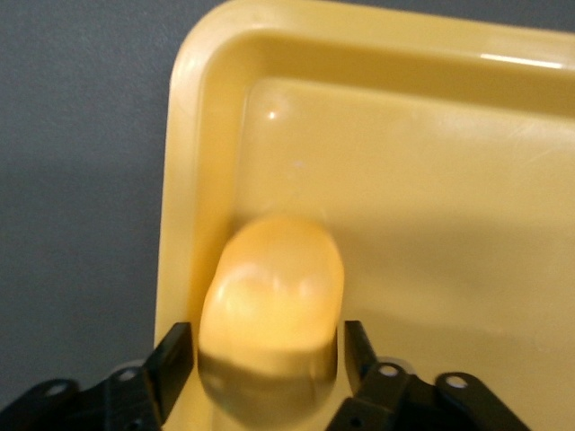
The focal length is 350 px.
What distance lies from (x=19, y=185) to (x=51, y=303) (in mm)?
63

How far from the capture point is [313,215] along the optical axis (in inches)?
6.45

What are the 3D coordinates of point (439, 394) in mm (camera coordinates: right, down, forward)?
(44, 51, 101)

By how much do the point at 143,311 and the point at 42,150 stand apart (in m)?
0.094

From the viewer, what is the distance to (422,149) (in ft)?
0.516

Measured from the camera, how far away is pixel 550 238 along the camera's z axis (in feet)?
0.534

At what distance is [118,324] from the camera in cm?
18.4

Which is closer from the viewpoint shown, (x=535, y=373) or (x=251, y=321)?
(x=251, y=321)

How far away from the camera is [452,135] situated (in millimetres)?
156

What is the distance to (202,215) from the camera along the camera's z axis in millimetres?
148

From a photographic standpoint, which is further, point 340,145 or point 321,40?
point 340,145

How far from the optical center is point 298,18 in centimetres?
13.2

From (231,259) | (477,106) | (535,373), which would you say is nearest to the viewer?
(231,259)

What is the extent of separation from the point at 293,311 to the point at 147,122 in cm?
11.2

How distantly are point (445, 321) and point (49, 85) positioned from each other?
221 mm

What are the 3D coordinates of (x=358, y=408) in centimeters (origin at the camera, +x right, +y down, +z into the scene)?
(1.7, 4.8, 8.7)

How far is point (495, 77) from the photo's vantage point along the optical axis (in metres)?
0.139

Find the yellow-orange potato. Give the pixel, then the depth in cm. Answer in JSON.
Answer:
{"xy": [274, 296], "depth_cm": 12.2}

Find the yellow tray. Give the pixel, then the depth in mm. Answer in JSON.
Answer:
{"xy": [190, 180], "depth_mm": 140}
